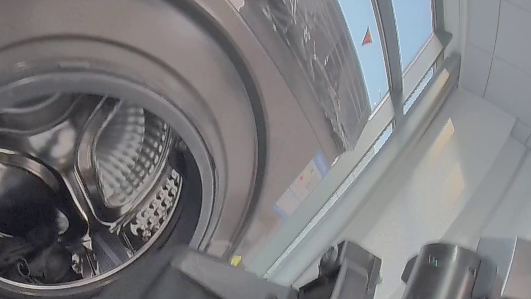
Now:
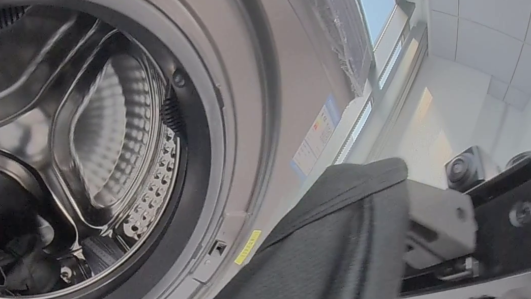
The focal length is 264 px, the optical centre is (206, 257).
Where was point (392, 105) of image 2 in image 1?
[413, 131]
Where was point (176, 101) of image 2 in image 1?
[179, 152]
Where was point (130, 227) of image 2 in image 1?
[136, 228]
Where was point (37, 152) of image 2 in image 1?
[61, 155]
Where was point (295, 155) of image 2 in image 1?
[279, 200]
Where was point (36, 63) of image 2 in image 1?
hidden
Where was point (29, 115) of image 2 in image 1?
[57, 127]
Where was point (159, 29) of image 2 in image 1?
[167, 115]
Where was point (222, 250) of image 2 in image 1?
hidden
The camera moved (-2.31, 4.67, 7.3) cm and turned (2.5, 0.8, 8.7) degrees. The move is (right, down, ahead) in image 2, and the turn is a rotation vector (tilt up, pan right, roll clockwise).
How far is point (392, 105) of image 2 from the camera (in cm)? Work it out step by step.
In image 1: (413, 131)
Lens distortion: too large to triangulate
Depth ≈ 172.5 cm
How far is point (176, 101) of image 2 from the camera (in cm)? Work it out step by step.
In image 1: (179, 152)
Lens distortion: too large to triangulate
Depth ≈ 22.2 cm
